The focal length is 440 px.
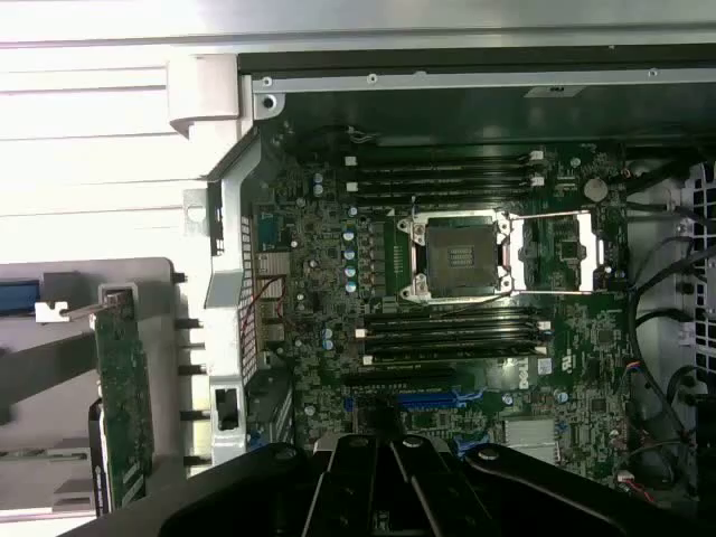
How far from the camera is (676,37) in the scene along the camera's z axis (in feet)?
1.20

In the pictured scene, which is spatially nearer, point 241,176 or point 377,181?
point 241,176

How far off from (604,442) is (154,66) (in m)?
0.50

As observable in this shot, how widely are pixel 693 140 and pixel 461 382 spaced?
0.901 feet

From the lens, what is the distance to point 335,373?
0.36 meters

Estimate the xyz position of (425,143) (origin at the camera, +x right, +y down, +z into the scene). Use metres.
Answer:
(0.054, -0.102, 0.344)

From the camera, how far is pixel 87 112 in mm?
368

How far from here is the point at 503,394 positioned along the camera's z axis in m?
0.36

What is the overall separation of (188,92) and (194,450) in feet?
0.98

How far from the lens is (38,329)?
36.6 centimetres

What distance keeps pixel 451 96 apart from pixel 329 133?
0.342 feet

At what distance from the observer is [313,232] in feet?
1.17

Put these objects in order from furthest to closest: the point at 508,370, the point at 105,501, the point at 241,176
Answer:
the point at 508,370
the point at 105,501
the point at 241,176

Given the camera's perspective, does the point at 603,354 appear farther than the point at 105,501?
Yes

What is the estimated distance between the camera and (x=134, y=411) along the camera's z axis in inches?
13.02

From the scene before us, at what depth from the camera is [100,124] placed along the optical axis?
0.37 meters

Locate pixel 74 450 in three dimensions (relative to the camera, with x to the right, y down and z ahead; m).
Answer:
(-0.224, 0.140, 0.346)

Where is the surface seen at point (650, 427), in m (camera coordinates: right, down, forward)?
(0.250, 0.132, 0.372)

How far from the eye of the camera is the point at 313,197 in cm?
35.6

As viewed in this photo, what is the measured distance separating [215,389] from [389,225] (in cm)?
19.9

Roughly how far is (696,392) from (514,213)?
0.22 m

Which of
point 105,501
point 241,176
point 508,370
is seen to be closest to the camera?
point 241,176

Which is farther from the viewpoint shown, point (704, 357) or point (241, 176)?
point (704, 357)
